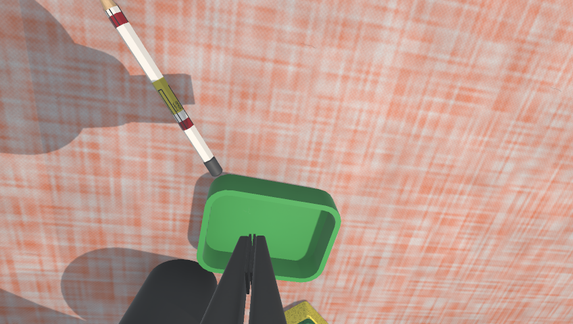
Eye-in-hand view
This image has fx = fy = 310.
In end-effector terms, how much left/right and up/down until the tool tip points at the pencil?
[A] 2.3 in to the right, 1.4 in up
[B] 2.3 in to the right, 1.4 in down
[C] 2.3 in to the left, 1.4 in up
[D] 2.3 in to the left, 1.4 in down
C

Forward gap along the gripper's axis between gripper tips and the tray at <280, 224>?
[A] 4.0 in
[B] 1.0 in
[C] 2.0 in
[D] 8.0 in
A

Find the left/right offset of the tray relative to the tips of the gripper. Report lengths in inches.
0.4 in to the right

Side of the surface at <484, 194> with respect to the end effector: left or right?
[A] right
[B] left
A

